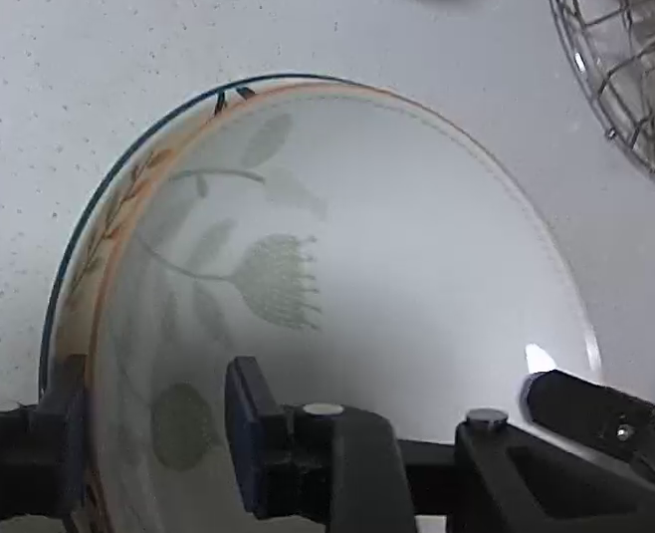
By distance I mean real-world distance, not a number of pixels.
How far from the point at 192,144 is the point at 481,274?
10.7cm

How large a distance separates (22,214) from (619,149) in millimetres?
317

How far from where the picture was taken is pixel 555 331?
24.1 cm

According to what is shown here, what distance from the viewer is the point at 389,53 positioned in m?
0.29

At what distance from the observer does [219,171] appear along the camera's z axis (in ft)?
0.61

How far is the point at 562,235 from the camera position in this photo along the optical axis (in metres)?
0.34

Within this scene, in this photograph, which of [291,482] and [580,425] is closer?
[291,482]

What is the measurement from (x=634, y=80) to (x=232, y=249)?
0.28 meters

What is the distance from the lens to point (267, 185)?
200 millimetres

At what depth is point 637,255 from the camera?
0.38 metres

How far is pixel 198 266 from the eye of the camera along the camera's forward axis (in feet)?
0.62

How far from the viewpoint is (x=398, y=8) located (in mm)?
304

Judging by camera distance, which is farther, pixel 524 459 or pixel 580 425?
pixel 580 425

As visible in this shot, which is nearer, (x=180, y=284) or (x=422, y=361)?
(x=180, y=284)

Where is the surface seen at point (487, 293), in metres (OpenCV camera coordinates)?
(0.052, 0.009, 0.238)

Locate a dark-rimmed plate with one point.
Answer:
(69,294)

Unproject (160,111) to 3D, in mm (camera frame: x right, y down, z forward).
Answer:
(-51, -48, 226)

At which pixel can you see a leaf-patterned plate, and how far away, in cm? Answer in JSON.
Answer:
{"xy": [347, 294], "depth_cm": 22.3}

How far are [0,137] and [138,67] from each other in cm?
5.3
